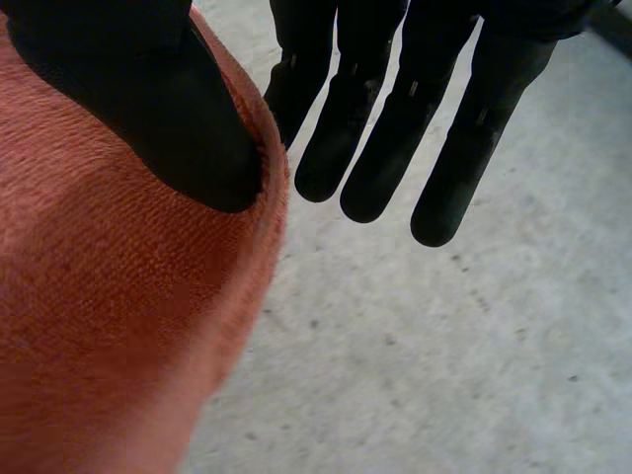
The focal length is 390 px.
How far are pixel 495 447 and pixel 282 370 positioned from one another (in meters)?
0.332

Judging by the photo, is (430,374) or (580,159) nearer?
(430,374)

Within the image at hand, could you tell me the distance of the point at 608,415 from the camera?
61.8 centimetres

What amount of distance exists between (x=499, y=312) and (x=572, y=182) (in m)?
0.348

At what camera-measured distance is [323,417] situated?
0.515 m

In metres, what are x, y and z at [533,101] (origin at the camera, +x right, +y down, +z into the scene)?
(0.476, -0.285, 0.830)

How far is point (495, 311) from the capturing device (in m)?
0.634

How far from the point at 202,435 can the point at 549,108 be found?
2.971 feet

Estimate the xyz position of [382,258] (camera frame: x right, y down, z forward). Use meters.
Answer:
(0.111, 0.039, 0.618)

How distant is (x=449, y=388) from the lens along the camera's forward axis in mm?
571

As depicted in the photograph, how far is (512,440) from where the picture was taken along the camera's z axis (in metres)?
0.568

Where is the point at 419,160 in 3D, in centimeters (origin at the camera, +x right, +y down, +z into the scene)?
(19.3, -13.3, 70.3)

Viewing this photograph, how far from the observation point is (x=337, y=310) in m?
0.571

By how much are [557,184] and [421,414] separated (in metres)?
0.531

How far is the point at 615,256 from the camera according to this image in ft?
2.422

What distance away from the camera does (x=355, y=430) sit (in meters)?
0.520

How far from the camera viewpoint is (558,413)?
600 millimetres

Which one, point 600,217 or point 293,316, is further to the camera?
point 600,217

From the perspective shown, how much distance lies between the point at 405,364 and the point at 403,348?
2.4 centimetres

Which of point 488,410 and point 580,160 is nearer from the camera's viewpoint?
point 488,410

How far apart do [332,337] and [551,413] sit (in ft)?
1.209
